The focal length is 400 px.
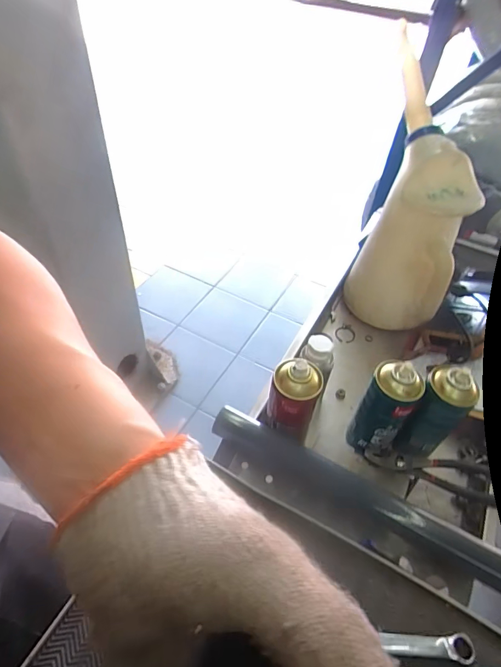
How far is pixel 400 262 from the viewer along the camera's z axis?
2.202ft

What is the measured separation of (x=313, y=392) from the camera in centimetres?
49.4

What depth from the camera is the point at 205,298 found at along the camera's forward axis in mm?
1889

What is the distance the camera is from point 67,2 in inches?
28.22

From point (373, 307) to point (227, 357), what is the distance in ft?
3.351

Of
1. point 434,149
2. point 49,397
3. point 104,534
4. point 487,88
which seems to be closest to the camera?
point 104,534

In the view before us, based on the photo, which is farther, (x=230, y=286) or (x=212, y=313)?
(x=230, y=286)

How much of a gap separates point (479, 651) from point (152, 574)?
1.322 feet

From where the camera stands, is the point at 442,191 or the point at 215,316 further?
the point at 215,316

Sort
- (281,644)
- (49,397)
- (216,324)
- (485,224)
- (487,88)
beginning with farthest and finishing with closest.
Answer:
(487,88), (216,324), (485,224), (49,397), (281,644)

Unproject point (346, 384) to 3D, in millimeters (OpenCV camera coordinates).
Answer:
(165, 88, 692)

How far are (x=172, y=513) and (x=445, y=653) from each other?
382 millimetres

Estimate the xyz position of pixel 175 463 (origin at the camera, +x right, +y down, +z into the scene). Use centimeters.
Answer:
(-3.3, 5.7, 17.6)

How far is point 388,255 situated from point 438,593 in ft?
1.581

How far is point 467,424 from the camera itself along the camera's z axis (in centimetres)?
64.3

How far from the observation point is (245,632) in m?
0.133

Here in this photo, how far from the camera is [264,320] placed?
186.8 cm

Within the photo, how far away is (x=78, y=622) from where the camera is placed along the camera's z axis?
0.382m

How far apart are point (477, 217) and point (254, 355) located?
113.1 cm

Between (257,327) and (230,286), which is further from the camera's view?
(230,286)

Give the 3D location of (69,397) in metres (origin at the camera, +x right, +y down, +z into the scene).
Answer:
(-0.092, 0.033, 0.206)

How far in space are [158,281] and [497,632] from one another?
175.4 cm

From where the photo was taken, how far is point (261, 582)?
0.427 feet
